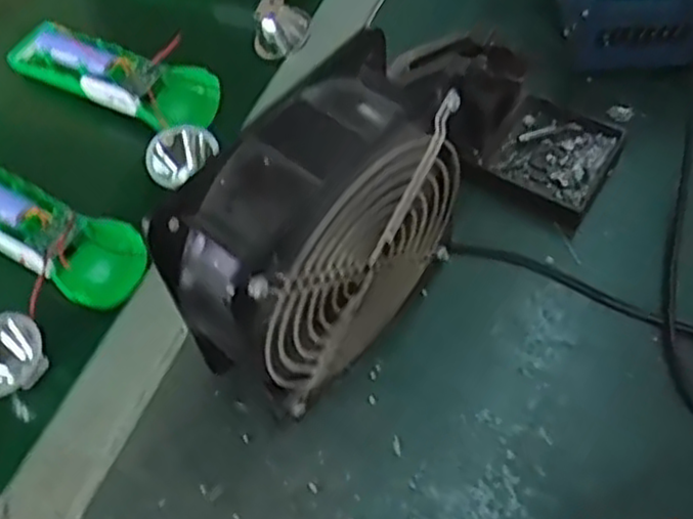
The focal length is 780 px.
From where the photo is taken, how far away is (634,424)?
38.1 cm

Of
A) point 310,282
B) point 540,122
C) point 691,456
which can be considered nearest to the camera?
point 310,282

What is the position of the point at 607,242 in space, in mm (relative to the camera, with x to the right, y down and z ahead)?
(145, -10, 427)

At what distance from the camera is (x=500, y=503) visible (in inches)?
14.64

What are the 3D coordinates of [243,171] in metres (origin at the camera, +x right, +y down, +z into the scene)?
(-0.041, -0.035, 0.309)

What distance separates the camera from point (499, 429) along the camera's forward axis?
0.391m

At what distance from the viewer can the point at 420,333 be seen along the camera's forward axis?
1.384 ft

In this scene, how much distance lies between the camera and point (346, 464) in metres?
0.386

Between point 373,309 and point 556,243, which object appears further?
point 556,243

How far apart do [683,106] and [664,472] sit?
202 millimetres

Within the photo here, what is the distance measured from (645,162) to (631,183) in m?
0.014

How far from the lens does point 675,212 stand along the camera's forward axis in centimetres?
43.0

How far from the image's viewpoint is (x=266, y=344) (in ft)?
1.068

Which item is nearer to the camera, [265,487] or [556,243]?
[265,487]

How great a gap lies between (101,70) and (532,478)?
0.350m

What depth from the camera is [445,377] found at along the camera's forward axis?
40.9 centimetres

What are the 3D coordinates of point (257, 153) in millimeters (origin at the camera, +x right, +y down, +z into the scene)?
(-35, -42, 309)

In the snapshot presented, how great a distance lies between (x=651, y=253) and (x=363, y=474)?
197 mm

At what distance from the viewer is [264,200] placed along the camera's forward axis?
30.3 centimetres

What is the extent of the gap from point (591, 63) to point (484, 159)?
89 millimetres

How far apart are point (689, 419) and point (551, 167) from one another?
0.160 metres

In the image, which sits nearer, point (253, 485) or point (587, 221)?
point (253, 485)

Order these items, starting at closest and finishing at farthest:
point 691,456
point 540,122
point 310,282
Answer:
point 310,282 < point 691,456 < point 540,122
